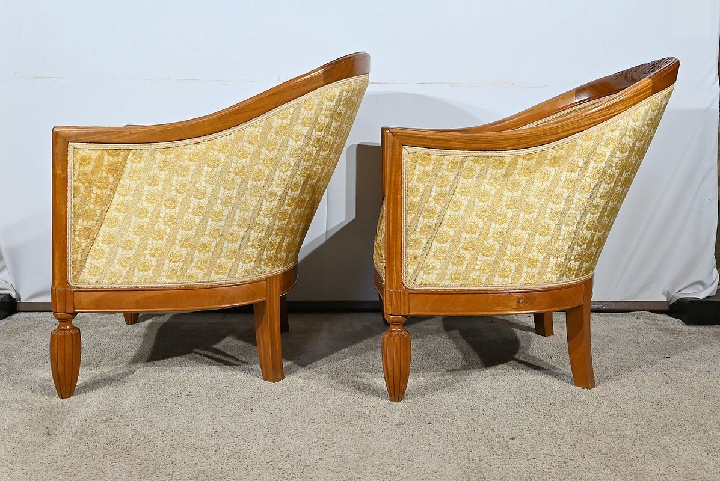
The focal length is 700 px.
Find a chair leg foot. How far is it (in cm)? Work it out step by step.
Position in the image: (269, 332)
Opposite edges: (269, 277), (270, 382)
Span in pixels = √((270 − 269)² + (382 − 277)²) = 105 px
Real span ≈ 25.1 cm
Depth = focal length × real span / span in pixels = 700 × 25.1 / 105 = 167.3 cm
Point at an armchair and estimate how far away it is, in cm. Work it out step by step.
Position in the image: (512, 211)
Opposite edges: (382, 338), (679, 64)
Span in pixels = √((679 − 382)² + (338 − 64)²) = 404 px
Real span ≈ 88.8 cm
Depth = focal length × real span / span in pixels = 700 × 88.8 / 404 = 153.9 cm
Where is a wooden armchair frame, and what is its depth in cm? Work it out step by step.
Position in the image: (501, 138)
Opposite edges: (387, 386), (669, 58)
Span in pixels = √((669 − 387)² + (386 − 58)²) = 433 px
Real span ≈ 96.9 cm
Depth = focal length × real span / span in pixels = 700 × 96.9 / 433 = 156.7 cm
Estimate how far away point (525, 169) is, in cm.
151.6
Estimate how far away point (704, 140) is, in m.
2.26
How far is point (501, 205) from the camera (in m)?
1.53
